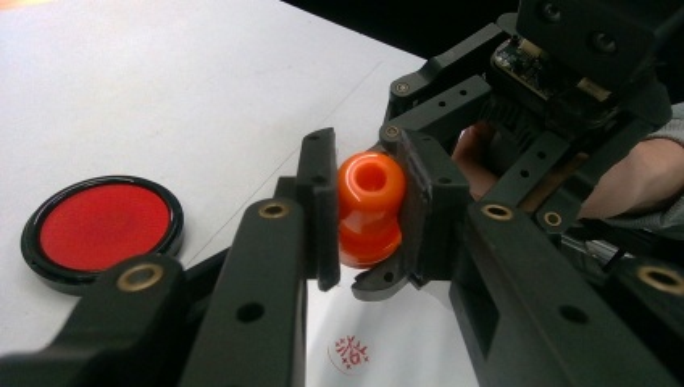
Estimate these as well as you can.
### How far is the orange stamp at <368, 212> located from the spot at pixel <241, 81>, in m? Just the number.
0.265

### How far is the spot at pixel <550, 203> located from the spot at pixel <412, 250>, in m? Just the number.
0.054

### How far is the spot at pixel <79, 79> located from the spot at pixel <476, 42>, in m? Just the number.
0.285

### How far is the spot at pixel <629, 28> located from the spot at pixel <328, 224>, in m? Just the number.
0.093

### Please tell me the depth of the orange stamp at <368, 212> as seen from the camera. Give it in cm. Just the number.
9.9

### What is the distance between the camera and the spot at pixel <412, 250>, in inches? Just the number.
3.7

